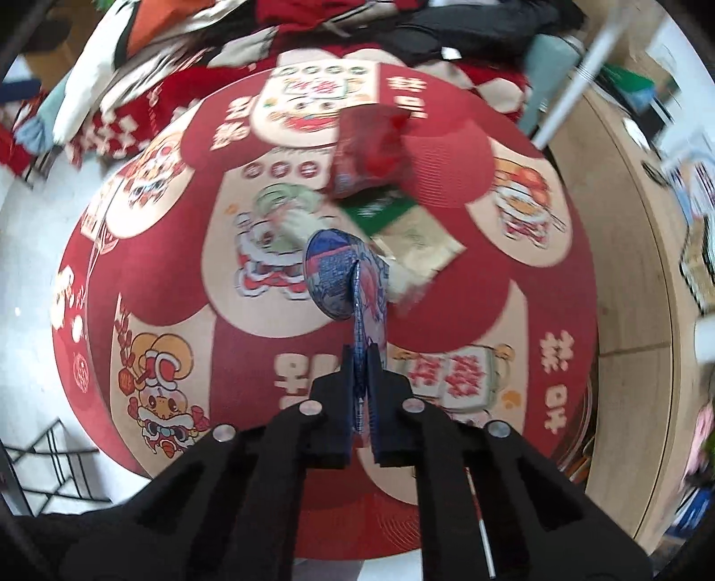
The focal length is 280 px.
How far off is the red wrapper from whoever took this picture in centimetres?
20.4 cm
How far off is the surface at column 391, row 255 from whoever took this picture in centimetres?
21.0 cm
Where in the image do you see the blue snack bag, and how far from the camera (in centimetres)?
column 342, row 279, 12.5 cm
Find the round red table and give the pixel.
column 179, row 286
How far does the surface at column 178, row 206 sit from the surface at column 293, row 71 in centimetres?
24.7 cm
